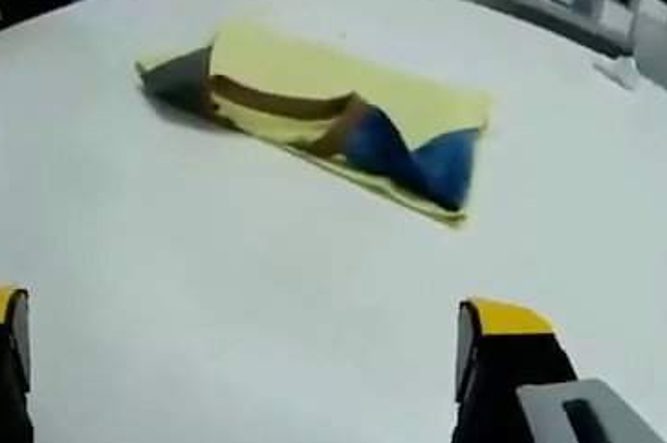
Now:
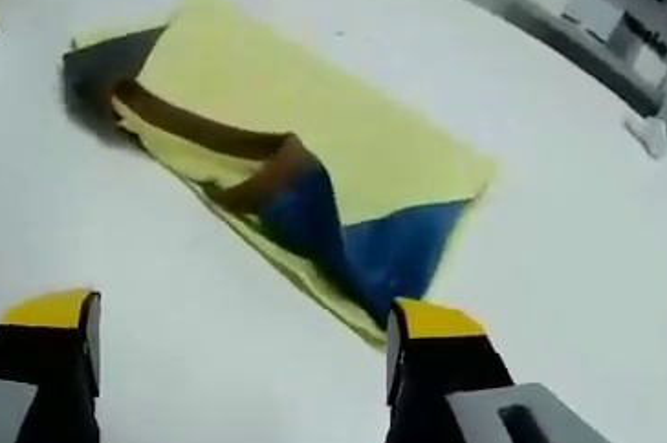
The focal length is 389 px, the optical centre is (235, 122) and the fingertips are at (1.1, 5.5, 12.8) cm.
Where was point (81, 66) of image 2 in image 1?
[162, 80]
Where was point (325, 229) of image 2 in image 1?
[396, 153]
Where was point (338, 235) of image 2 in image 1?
[407, 155]
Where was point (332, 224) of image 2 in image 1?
[401, 149]
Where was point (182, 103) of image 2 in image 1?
[265, 88]
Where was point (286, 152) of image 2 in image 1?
[352, 108]
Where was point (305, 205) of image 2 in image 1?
[377, 141]
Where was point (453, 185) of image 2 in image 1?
[468, 118]
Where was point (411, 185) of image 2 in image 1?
[438, 124]
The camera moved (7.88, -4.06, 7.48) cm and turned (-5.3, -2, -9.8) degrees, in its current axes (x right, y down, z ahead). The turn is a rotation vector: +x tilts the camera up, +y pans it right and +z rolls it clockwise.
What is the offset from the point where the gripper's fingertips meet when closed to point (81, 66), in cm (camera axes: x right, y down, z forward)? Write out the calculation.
Same point in image 1: (162, 80)
Lens distortion: too large to triangulate
Estimated depth ≈ 30.9 cm
Right of the camera ≈ -13.1 cm
Down from the camera ≈ -4.7 cm
From the fingertips = (right, down, depth) - fingertips = (-13.1, -4.7, 30.9) - (1.1, 5.5, 12.8) = (-14.2, -10.2, 18.1) cm
Between the fingers? no
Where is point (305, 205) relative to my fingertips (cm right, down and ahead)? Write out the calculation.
Same point in image 1: (377, 141)
Lens distortion: too large to triangulate
Estimated depth ≈ 21.2 cm
Right of the camera ≈ 3.9 cm
Down from the camera ≈ 4.7 cm
From the fingertips = (right, down, depth) - fingertips = (3.9, 4.7, 21.2) - (1.1, 5.5, 12.8) = (2.8, -0.8, 8.4) cm
Between the fingers? no
